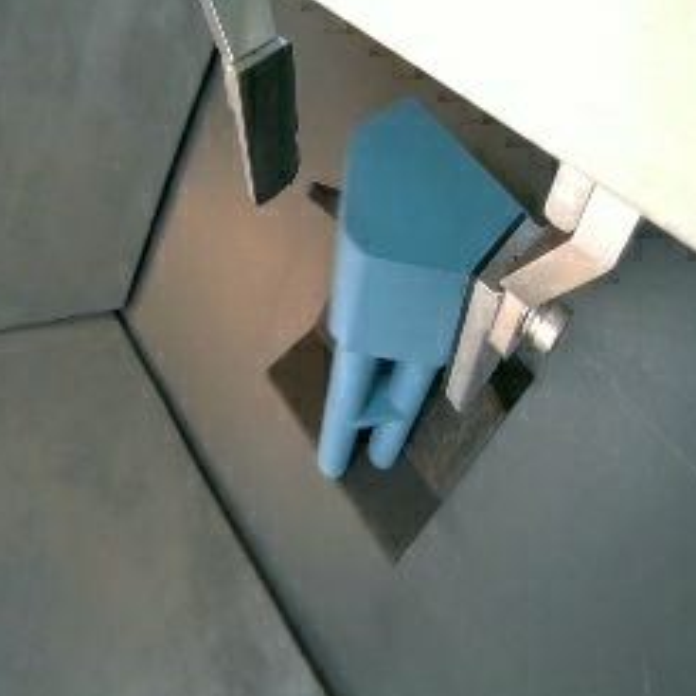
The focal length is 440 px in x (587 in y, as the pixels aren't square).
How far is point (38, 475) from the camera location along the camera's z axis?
1.199 feet

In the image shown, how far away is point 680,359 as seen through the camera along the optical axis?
0.207 m

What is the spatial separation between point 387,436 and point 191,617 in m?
0.205

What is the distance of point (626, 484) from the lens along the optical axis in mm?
222

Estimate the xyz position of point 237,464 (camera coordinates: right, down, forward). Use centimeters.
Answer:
(-9.1, 7.1, 36.0)

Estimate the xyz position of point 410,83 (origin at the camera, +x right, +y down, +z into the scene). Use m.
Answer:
(0.037, -0.117, 0.262)

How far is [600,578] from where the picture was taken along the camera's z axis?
23.1cm

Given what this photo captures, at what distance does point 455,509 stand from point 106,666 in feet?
0.882

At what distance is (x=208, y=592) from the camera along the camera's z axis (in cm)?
33.8

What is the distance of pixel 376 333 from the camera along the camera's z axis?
0.520 feet

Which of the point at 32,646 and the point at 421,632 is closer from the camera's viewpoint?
the point at 421,632

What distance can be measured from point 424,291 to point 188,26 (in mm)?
282

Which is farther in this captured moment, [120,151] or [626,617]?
[120,151]

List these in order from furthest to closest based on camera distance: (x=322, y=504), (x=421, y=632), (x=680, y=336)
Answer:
(x=322, y=504) > (x=421, y=632) > (x=680, y=336)

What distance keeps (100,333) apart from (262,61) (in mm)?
353

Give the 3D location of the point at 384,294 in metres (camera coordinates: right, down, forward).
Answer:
(0.012, -0.013, 0.145)

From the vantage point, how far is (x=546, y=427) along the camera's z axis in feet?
0.784

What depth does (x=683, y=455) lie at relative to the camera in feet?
0.688

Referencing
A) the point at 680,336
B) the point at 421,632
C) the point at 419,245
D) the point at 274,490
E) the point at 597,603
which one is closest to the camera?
the point at 419,245

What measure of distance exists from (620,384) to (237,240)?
0.262 meters

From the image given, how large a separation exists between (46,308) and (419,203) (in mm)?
403

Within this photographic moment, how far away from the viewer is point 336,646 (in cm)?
32.3

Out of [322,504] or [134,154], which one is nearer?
[322,504]
